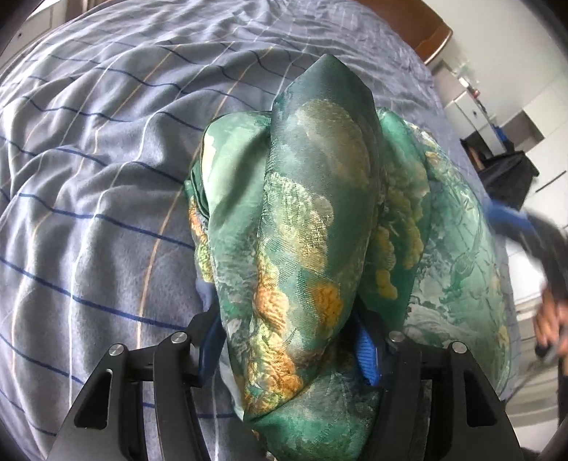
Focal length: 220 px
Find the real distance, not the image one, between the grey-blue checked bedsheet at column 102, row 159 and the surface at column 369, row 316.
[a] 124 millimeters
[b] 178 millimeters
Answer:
[b]
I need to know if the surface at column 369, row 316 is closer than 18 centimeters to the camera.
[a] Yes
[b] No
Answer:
[a]
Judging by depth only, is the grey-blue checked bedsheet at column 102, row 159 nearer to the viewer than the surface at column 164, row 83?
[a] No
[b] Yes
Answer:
[b]
